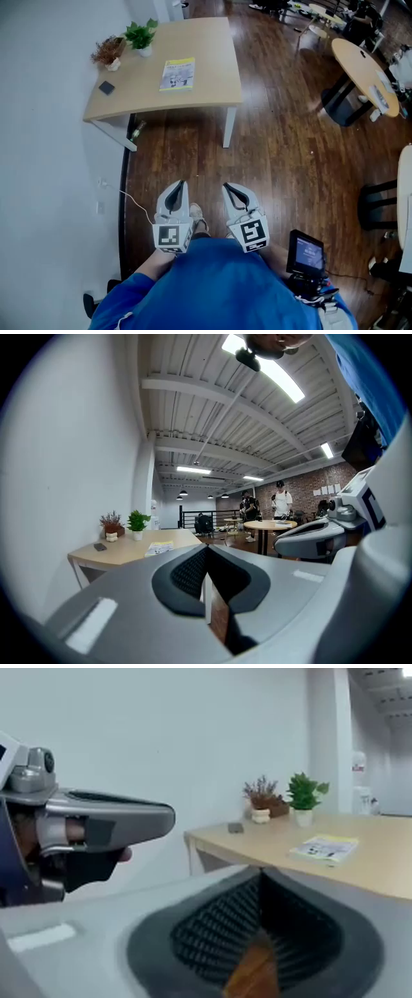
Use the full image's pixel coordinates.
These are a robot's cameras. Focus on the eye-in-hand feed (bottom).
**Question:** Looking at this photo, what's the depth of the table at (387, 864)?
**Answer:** about 20.3 inches

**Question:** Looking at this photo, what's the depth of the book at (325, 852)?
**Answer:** about 26.6 inches

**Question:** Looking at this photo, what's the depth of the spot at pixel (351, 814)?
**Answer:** about 46.5 inches

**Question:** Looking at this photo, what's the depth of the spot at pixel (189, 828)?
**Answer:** about 45.6 inches

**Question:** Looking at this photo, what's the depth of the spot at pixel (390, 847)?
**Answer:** about 24.5 inches

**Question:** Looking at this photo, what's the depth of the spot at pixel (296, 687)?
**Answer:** about 57.5 inches

